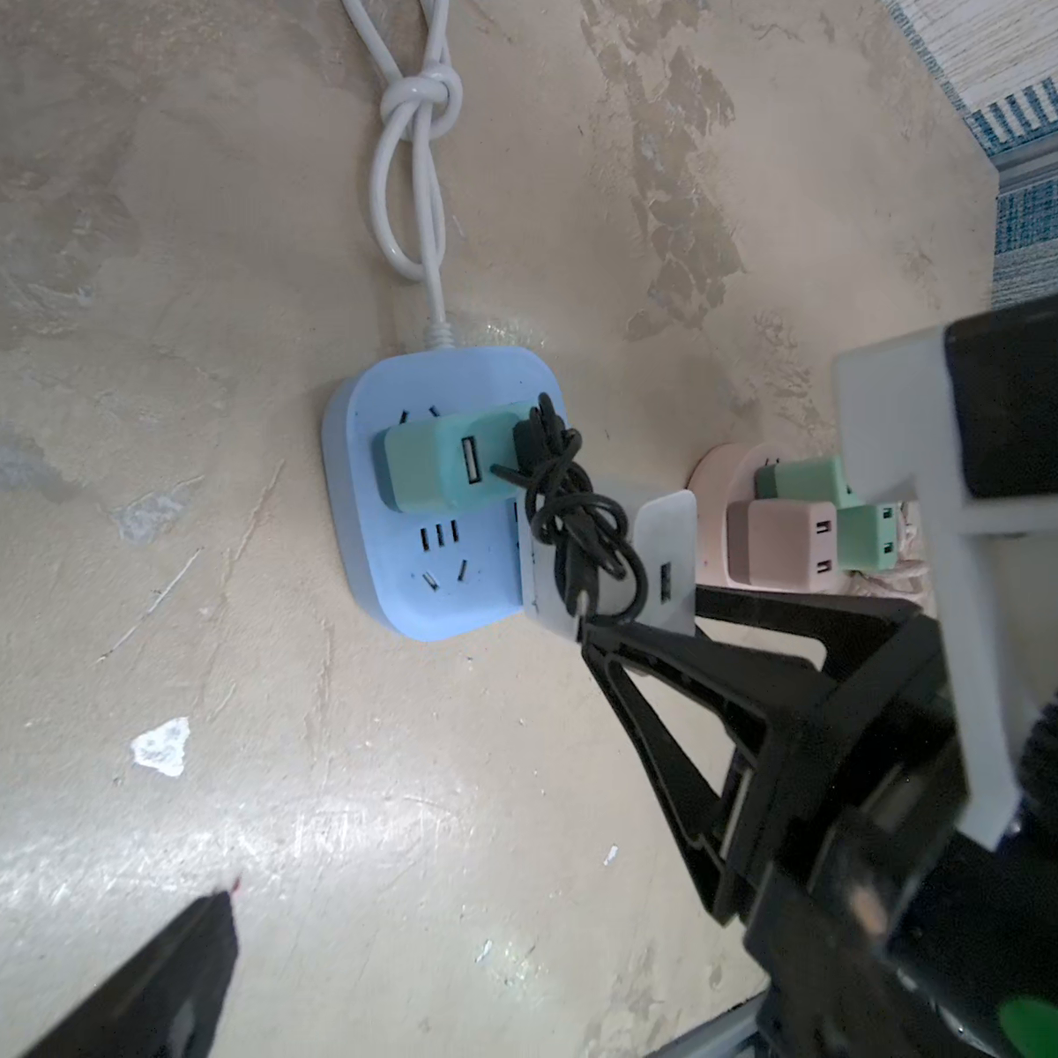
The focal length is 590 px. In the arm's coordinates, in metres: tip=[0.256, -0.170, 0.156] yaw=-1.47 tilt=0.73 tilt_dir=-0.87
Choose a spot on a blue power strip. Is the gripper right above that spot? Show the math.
Blue power strip: pixel (432, 570)
Going straight down, the gripper lands at: (274, 639)
Gap right in the image ≈ 0.052 m
Gap up in the image ≈ 0.020 m
Image right, in the arm's axes = (cos(yaw), sin(yaw)) = (cos(-1.47), sin(-1.47)) = (0.101, -0.995)
Image up, in the arm's axes = (-sin(yaw), cos(yaw)) = (0.995, 0.101)
Move = gap right * image right + gap up * image up = 0.052 * (0.101, -0.995) + 0.020 * (0.995, 0.101) = (0.025, -0.050) m
Target = tip + move = (0.256, -0.170) + (0.025, -0.050) = (0.281, -0.220) m
Length of the move = sqrt(0.025^2 + (-0.050)^2) = 0.056 m
Lined up (within 0.02 m)? 0.056 >= 0.02, so no
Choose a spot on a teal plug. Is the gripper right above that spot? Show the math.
Teal plug: pixel (444, 450)
Going straight down, the gripper lands at: (274, 639)
Gap right in the image ≈ 0.044 m
Gap up in the image ≈ 0.062 m
Image right, in the arm's axes = (cos(yaw), sin(yaw)) = (cos(-1.47), sin(-1.47)) = (0.101, -0.995)
Image up, in the arm's axes = (-sin(yaw), cos(yaw)) = (0.995, 0.101)
Move = gap right * image right + gap up * image up = 0.044 * (0.101, -0.995) + 0.062 * (0.995, 0.101) = (0.066, -0.038) m
Target = tip + move = (0.256, -0.170) + (0.066, -0.038) = (0.322, -0.208) m
Length of the move = sqrt(0.066^2 + (-0.038)^2) = 0.076 m
Lined up (within 0.02 m)? 0.076 >= 0.02, so no
